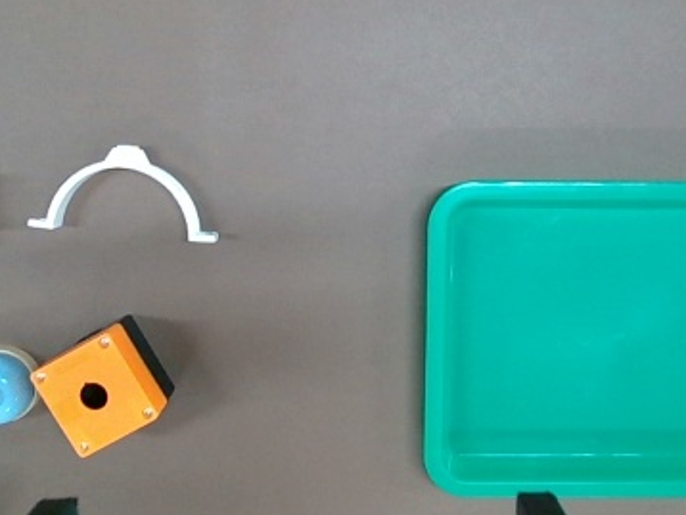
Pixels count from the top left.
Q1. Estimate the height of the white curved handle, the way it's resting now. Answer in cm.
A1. It stands 2.1 cm high.

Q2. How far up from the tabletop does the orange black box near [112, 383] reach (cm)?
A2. It stands 6.6 cm high.

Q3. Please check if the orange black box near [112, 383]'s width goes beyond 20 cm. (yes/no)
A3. no

